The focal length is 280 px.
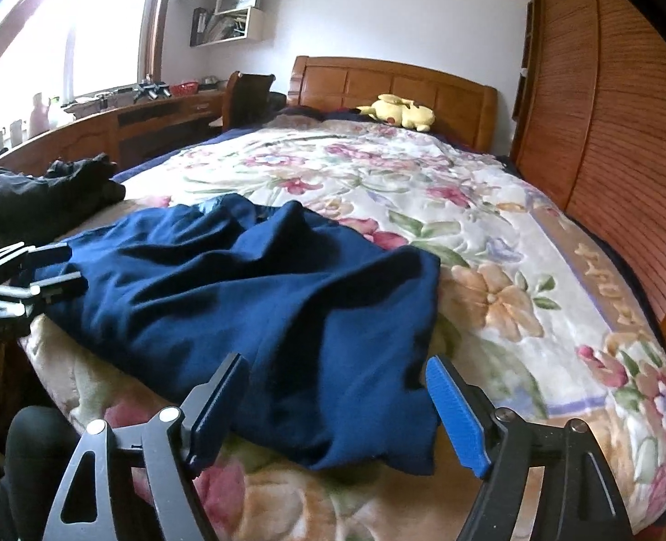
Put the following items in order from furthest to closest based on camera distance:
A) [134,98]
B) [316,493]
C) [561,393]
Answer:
1. [134,98]
2. [561,393]
3. [316,493]

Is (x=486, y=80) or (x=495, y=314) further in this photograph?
(x=486, y=80)

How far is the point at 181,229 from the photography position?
1.087ft

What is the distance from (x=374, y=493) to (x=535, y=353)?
0.227 metres

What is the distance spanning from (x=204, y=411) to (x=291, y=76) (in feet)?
7.281

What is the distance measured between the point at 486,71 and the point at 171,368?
2.169 metres

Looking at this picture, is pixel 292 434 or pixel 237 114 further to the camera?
pixel 237 114

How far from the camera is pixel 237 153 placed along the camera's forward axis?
2.973 ft

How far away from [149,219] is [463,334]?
44.4cm

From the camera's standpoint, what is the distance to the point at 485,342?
0.255 meters

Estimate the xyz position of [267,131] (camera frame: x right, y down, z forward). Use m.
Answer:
(-0.338, -0.714, 1.307)

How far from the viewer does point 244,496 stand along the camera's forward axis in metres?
0.123

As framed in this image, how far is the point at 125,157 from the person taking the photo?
45.25 inches

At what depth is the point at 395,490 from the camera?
13.5 centimetres

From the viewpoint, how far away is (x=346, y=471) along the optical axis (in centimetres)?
14.6

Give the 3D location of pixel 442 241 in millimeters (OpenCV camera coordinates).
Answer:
(174, -48, 428)

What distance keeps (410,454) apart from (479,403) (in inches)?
2.47

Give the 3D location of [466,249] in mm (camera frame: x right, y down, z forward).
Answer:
(211, -35, 414)

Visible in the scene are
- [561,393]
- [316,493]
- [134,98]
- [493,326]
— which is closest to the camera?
[316,493]

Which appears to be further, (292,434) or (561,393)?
(561,393)

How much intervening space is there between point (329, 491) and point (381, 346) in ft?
0.330

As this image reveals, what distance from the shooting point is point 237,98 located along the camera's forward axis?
128.0 centimetres

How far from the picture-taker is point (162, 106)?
1263 millimetres
